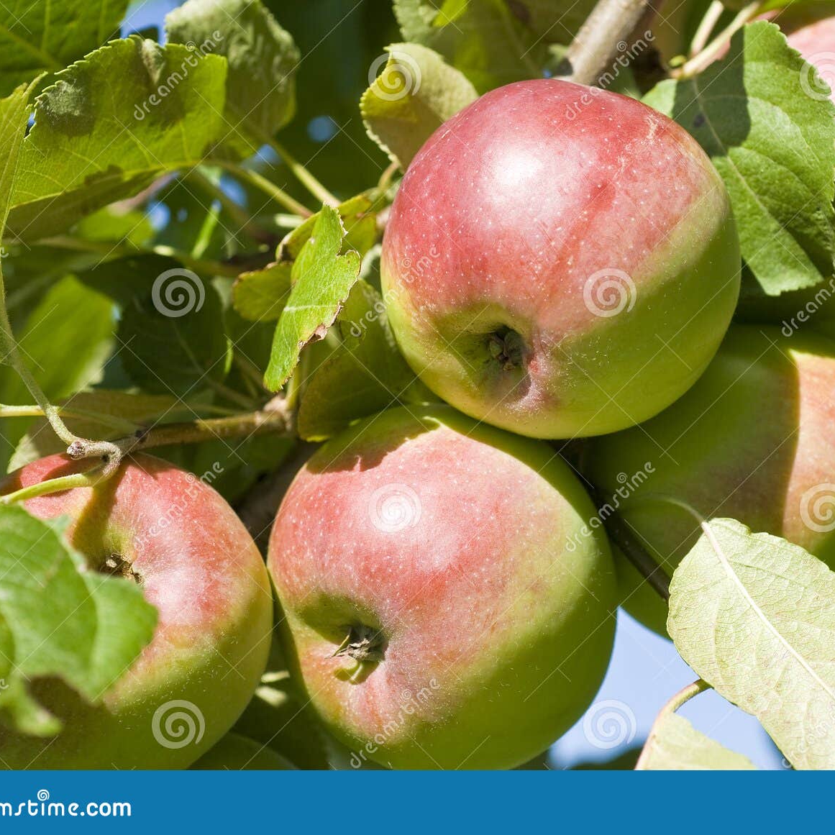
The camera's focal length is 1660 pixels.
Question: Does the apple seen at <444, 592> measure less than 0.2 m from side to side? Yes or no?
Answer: yes

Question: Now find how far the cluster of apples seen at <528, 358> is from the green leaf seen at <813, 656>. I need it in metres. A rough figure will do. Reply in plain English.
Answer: As the crow flies, the green leaf seen at <813, 656> to the cluster of apples seen at <528, 358> is 0.08 m.

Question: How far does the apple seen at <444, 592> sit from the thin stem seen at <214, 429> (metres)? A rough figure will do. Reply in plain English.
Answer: The segment joining the thin stem seen at <214, 429> and the apple seen at <444, 592> has a length of 0.06 m.

